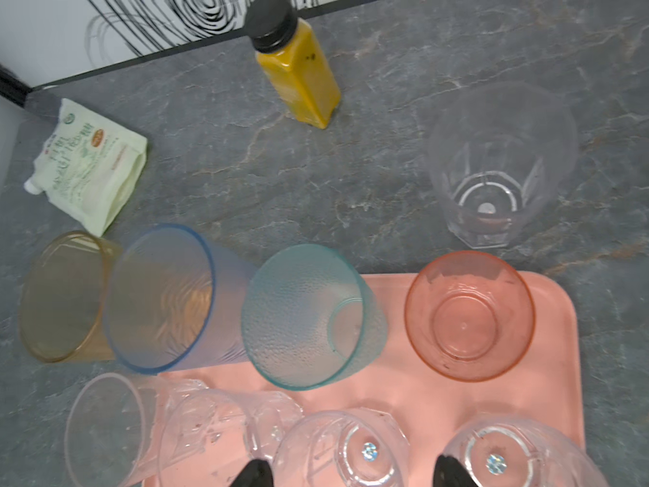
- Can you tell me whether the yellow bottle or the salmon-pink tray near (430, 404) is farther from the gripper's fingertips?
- The yellow bottle.
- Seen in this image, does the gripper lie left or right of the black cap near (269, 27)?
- Right.
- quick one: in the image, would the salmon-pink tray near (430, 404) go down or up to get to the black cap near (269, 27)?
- Up.
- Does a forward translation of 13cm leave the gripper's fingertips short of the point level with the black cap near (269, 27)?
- Yes.
